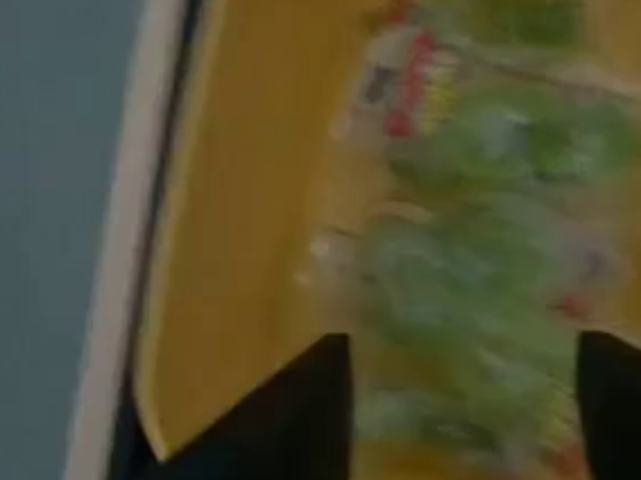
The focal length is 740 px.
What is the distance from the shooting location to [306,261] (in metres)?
0.181

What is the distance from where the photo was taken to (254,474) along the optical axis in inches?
2.60

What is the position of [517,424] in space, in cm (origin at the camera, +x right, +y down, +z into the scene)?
(4.0, 3.7, 14.4)

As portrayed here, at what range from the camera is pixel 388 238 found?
16.1 centimetres

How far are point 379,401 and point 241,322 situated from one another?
0.035 meters

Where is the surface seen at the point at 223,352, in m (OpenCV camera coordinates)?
(-0.020, 0.023, 0.156)

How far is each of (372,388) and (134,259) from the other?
78mm

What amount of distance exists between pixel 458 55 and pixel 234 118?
1.99 inches

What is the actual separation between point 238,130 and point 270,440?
0.099 metres

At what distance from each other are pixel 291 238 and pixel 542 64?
0.234 ft

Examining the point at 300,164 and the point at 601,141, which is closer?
the point at 601,141

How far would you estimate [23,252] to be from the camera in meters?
0.921

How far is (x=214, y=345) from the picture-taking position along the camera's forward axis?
154 mm

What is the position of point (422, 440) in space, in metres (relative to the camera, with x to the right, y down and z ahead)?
(0.021, 0.041, 0.149)

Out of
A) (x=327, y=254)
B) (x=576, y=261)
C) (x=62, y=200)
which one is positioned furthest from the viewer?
(x=62, y=200)

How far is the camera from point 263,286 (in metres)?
0.170

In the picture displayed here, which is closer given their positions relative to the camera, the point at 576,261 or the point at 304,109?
the point at 576,261

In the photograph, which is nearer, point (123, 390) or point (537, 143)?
point (537, 143)

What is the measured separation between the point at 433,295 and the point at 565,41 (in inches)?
2.56

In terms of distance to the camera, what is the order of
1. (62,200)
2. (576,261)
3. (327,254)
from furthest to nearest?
(62,200)
(327,254)
(576,261)

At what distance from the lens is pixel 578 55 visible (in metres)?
0.158

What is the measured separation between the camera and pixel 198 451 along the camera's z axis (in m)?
0.072

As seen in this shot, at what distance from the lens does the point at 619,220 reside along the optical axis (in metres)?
0.145
